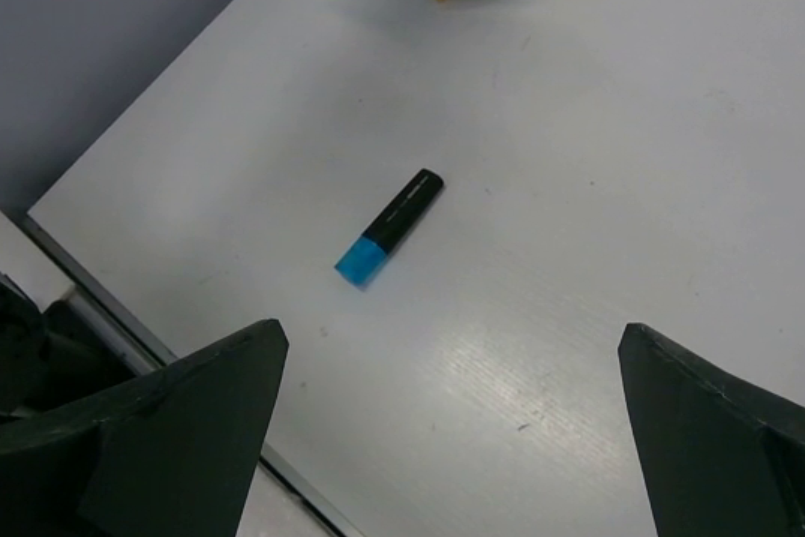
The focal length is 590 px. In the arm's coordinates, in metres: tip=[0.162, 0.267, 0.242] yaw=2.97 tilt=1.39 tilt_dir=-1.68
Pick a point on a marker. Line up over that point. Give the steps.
Marker: at (371, 251)
Spot straight below the gripper: (584, 478)
Error right in the image ≈ -0.140 m
Error up in the image ≈ 0.163 m
Image right, in the arm's axes = (cos(yaw), sin(yaw)) = (cos(2.97), sin(2.97)) = (-0.985, 0.171)
Image up, in the arm's axes = (-sin(yaw), cos(yaw)) = (-0.171, -0.985)
Move = error right · image right + error up · image up = -0.140 · (-0.985, 0.171) + 0.163 · (-0.171, -0.985) = (0.110, -0.184) m
Goal = tip + move = (0.162, 0.267) + (0.110, -0.184) = (0.272, 0.083) m
Length of the move = √(0.110² + (-0.184)²) = 0.214 m
Lined up already (within 0.02 m)? 0.214 ≥ 0.02, so no
